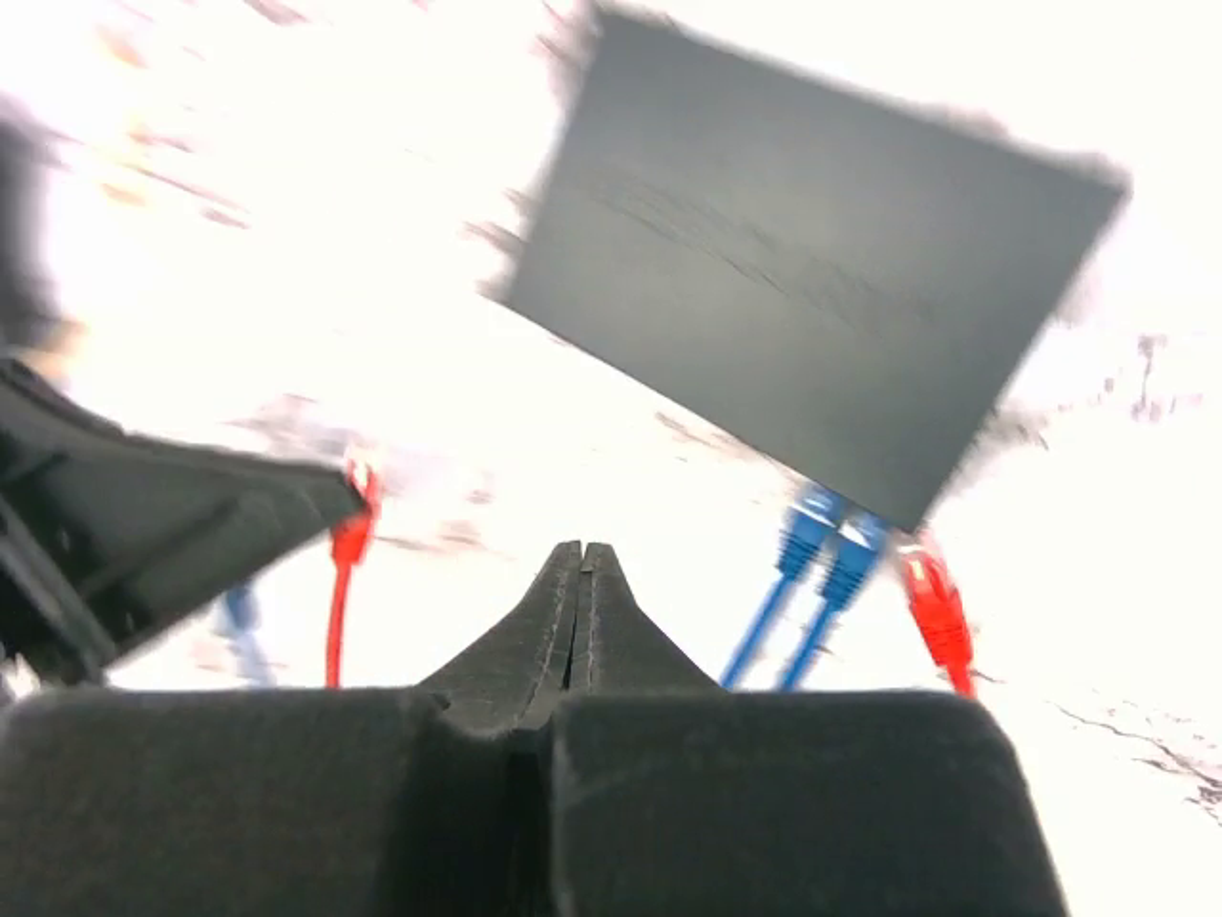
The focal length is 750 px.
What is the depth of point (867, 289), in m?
0.201
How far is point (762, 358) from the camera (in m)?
0.218
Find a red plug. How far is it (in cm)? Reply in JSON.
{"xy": [936, 602], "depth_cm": 22.1}
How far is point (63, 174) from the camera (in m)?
0.424
